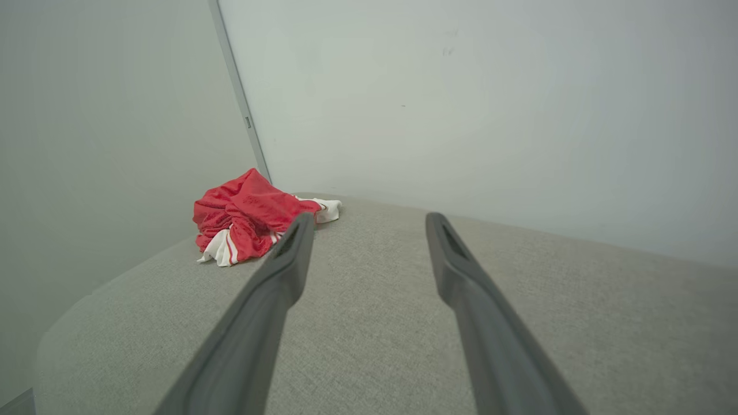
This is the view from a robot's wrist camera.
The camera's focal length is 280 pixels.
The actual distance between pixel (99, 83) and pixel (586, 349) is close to 100 centimetres.
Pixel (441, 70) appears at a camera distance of 53 centimetres.
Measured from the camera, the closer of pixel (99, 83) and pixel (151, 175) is pixel (99, 83).
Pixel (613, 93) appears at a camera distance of 40 centimetres.
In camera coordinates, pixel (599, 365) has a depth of 20 centimetres.
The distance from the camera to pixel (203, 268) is 40 centimetres.
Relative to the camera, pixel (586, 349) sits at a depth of 22 centimetres.
